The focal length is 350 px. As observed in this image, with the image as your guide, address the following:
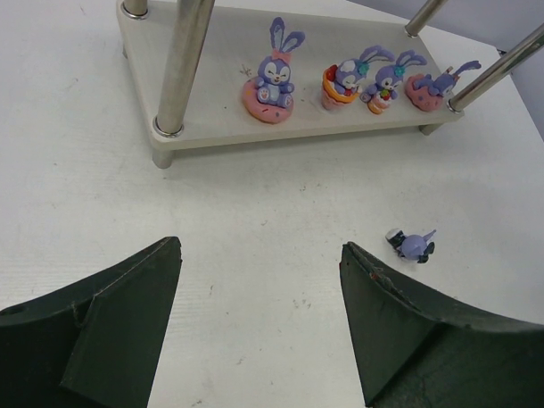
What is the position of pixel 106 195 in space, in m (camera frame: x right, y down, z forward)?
(-0.173, -0.008, 0.365)

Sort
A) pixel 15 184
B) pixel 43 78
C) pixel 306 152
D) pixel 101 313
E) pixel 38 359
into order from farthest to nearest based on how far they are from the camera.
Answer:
pixel 306 152 → pixel 43 78 → pixel 15 184 → pixel 101 313 → pixel 38 359

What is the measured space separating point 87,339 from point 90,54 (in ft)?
1.48

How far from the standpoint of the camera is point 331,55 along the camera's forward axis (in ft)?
1.63

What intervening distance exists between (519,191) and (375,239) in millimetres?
375

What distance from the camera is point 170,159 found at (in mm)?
390

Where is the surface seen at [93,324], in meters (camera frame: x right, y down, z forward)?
(-0.040, 0.027, 0.077)

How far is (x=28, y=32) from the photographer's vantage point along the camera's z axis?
407 millimetres

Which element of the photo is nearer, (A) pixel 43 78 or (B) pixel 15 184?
(B) pixel 15 184

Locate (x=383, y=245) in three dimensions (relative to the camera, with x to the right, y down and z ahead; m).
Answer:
(0.151, 0.057, 0.476)

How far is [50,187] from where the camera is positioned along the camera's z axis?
13.69 inches

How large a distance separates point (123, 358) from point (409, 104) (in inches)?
20.80

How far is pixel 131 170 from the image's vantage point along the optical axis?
1.269 ft

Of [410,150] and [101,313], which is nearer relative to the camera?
[101,313]

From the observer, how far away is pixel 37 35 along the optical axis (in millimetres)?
410

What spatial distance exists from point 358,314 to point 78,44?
0.47 metres

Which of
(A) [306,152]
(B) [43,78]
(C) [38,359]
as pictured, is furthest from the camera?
(A) [306,152]

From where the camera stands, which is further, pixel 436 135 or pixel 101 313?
pixel 436 135

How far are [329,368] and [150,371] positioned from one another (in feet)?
1.01

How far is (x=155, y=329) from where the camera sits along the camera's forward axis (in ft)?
0.39

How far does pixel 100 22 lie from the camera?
1.477ft

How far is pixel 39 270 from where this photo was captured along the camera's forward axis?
1.034ft

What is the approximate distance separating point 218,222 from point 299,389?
0.645 ft
